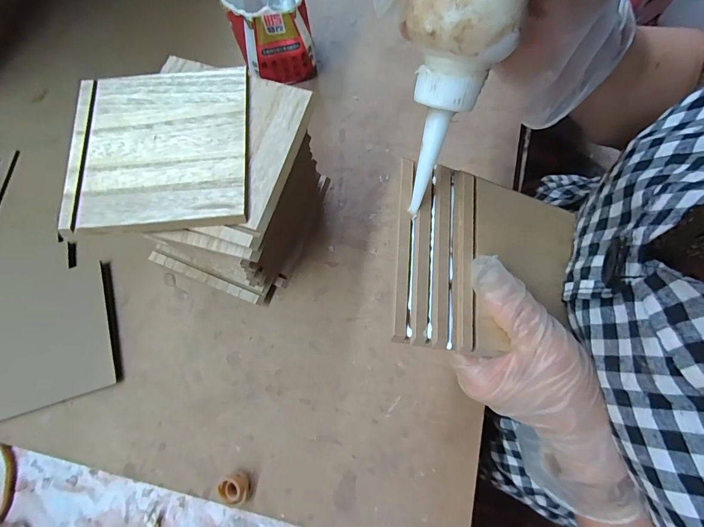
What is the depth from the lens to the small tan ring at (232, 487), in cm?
25.0
